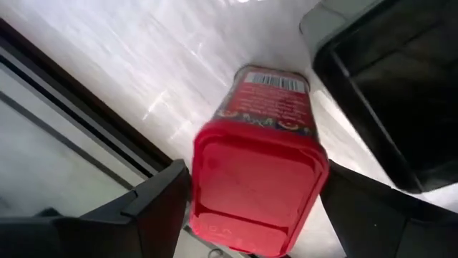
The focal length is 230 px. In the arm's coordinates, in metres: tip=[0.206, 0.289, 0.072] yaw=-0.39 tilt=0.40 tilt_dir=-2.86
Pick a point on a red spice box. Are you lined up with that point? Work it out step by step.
Red spice box: pixel (259, 183)
Where the gripper would land: (252, 172)
Error right in the image ≈ 0.007 m
Error up in the image ≈ 0.015 m (measured in the arm's xy plane; from this camera angle, the point appears below the landing spot)
Image right, in the arm's axes = (cos(yaw), sin(yaw)) = (cos(-0.39), sin(-0.39)) = (0.925, -0.380)
Image up, in the arm's axes = (-sin(yaw), cos(yaw)) = (0.380, 0.925)
Move = error right × image right + error up × image up = 0.007 × (0.925, -0.380) + 0.015 × (0.380, 0.925) = (0.012, 0.011) m
Target = tip + move = (0.206, 0.289) + (0.012, 0.011) = (0.218, 0.300) m
Length of the move = √(0.012² + 0.011²) = 0.016 m
Lined up (within 0.02 m)? 0.016 < 0.02, so yes
